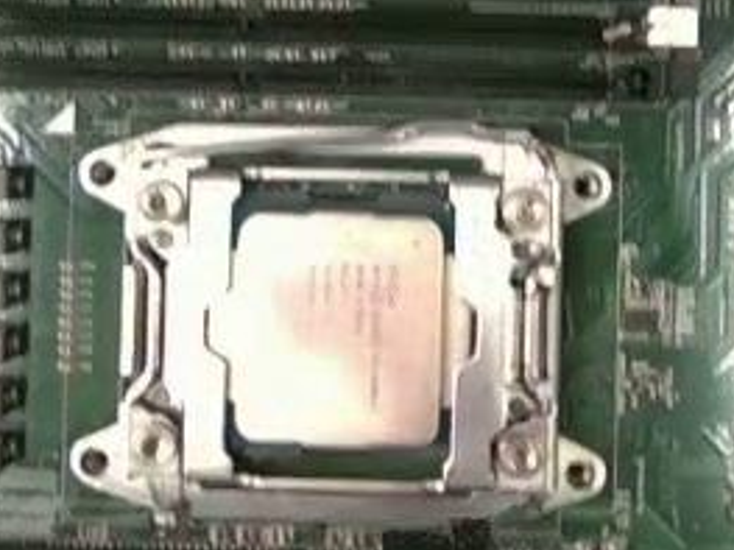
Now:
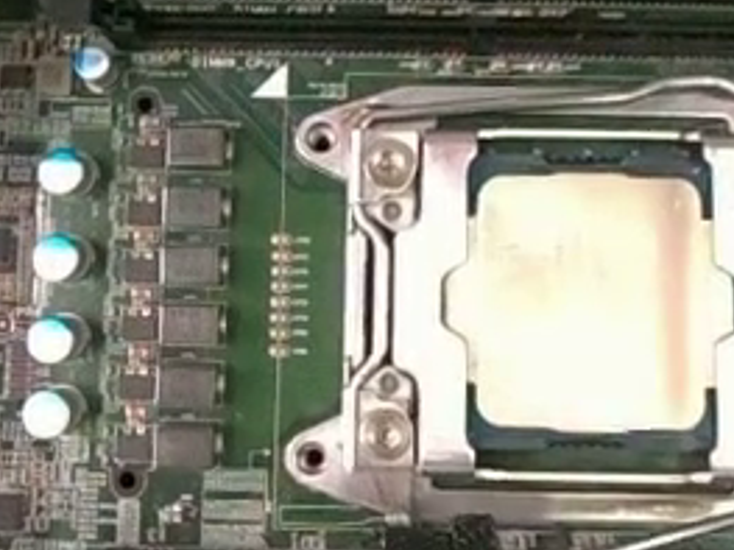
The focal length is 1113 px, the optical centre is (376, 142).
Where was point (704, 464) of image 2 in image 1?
[438, 474]
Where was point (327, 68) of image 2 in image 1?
[111, 106]
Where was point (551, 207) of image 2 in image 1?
[308, 242]
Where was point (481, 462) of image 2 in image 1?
[239, 468]
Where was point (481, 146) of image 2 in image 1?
[246, 185]
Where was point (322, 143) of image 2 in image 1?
[105, 177]
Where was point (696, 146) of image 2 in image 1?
[443, 186]
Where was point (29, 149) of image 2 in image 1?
out of view
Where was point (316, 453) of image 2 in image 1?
[98, 457]
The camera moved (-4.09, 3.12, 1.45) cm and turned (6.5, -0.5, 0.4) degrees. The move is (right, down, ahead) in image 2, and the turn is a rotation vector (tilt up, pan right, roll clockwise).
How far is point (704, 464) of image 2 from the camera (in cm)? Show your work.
Same point in image 1: (438, 474)
Lens distortion: small
With the camera's turn undone = (438, 474) rotated by (-6.5, 0.5, -0.4) degrees = (453, 617)
Shift in x = 453 - 704 = -251 px
Pixels from centre = 453 - 376 = 77 px
Depth = (focal length * move right - pixels from centre * move ahead) / shift = (1113 * (-4.09) - 77 * 1.45) / (-251) = (-4552.17 - 111.65) / (-251) = -4663.82 / (-251) = 18.6 cm
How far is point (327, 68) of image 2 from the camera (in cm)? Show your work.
Same point in image 1: (111, 106)
Lens distortion: small
With the camera's turn undone = (111, 106) rotated by (-6.5, 0.5, -0.4) degrees = (121, 234)
Shift in x = 121 - 327 = -206 px
Pixels from centre = 121 - 376 = -255 px
Depth = (focal length * move right - pixels from centre * move ahead) / shift = (1113 * (-4.09) - (-255) * 1.45) / (-206) = (-4552.17 - (-369.75)) / (-206) = -4182.42 / (-206) = 20.3 cm
